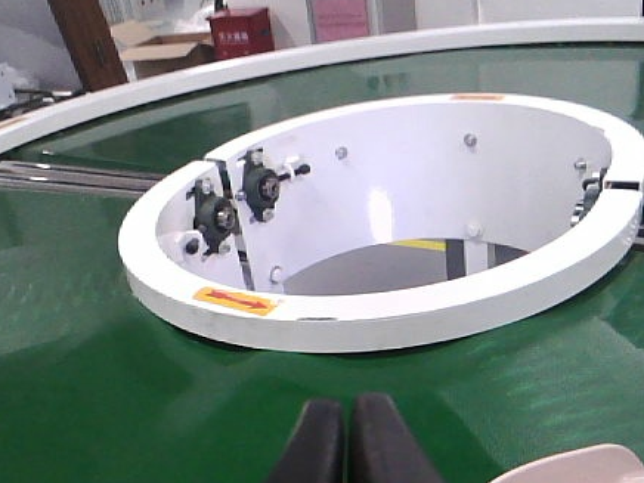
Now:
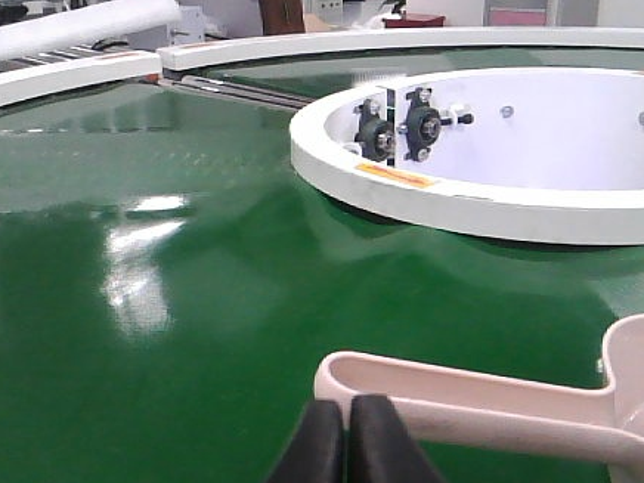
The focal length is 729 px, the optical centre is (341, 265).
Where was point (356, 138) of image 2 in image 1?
[195, 223]
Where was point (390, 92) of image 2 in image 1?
[221, 163]
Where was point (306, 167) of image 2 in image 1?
[143, 295]
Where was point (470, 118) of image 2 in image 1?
[307, 168]
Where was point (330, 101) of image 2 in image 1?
[159, 190]
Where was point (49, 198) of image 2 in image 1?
out of view
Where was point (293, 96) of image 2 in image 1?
[121, 172]
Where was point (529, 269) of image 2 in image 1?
[384, 388]
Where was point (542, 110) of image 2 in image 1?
[375, 145]
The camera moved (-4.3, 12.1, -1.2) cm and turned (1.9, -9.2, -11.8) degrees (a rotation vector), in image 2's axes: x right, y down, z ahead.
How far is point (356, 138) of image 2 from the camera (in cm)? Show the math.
In image 1: (195, 223)
Lens distortion: small
Without the rotation = (195, 223) rotated by (-1.9, 9.2, 11.8) degrees = (322, 231)
Parallax in y = 231 - 138 = 93 px
Pixels from centre = 231 - 265 = -34 px
Depth = (focal length · move down - pixels from centre · move ahead) / parallax = (729 · 12.1 - (-34) · (-1.2)) / 93 = (8820.9 - 40.8) / 93 = 8780.1 / 93 = 94.4 cm
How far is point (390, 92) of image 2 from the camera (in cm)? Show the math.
In image 1: (221, 163)
Lens distortion: small
Without the rotation = (221, 163) rotated by (-1.9, 9.2, 11.8) degrees = (359, 178)
Parallax in y = 178 - 92 = 86 px
Pixels from centre = 178 - 265 = -87 px
Depth = (focal length · move down - pixels from centre · move ahead) / parallax = (729 · 12.1 - (-87) · (-1.2)) / 86 = (8820.9 - 104.4) / 86 = 8716.5 / 86 = 101.4 cm
